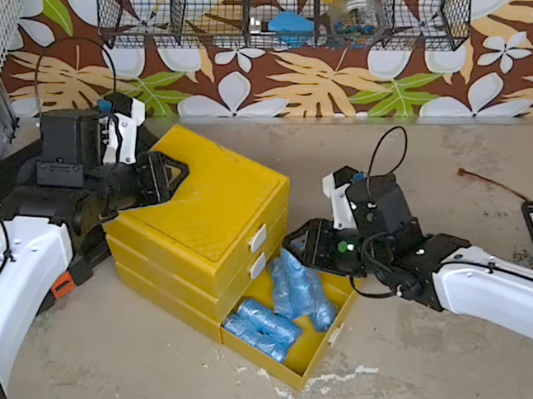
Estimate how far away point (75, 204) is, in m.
0.606
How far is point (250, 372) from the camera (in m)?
0.908
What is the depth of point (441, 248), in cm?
67.6
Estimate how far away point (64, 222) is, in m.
0.582
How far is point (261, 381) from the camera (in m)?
0.898
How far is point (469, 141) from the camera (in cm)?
121.0
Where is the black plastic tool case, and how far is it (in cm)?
(12, 187), 62.6 cm
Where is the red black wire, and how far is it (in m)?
(461, 171), 1.144 m
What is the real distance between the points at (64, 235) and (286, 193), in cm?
35.4
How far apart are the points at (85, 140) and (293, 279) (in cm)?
38.7
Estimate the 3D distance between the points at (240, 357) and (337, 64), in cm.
57.9
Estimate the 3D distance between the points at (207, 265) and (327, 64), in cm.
55.2
